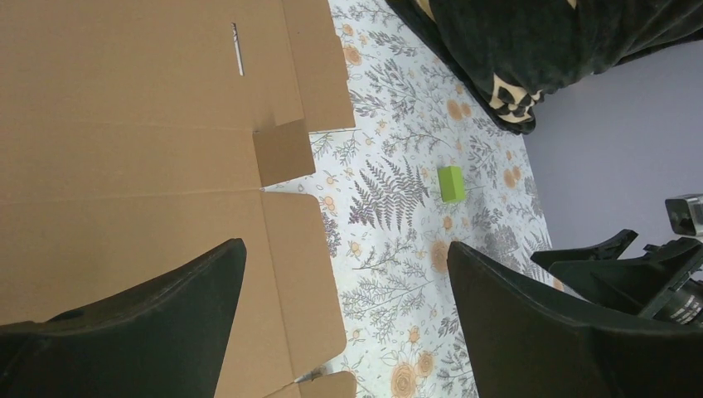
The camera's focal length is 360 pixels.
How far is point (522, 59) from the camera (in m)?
0.572
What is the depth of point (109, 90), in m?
0.282
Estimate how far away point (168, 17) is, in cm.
32.7
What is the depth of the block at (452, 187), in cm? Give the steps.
Actual span: about 5.5 cm
Edges: (448, 166), (455, 202)
Apparent span = sqrt((455 - 448)^2 + (202 - 166)^2) = 37 px
Depth = focal length * actual span / apparent span = 360 * 5.5 / 37 = 53.5 cm
